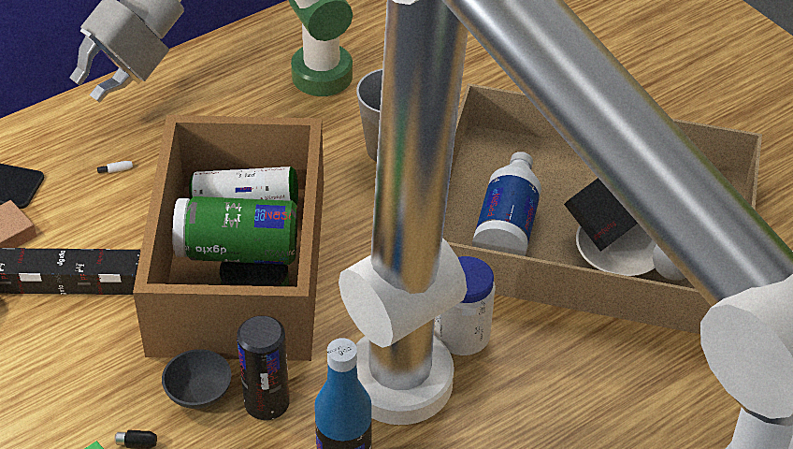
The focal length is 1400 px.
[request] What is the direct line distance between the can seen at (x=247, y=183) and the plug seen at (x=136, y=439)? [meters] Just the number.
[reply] 0.4
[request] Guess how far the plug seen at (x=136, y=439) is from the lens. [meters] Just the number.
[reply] 1.6
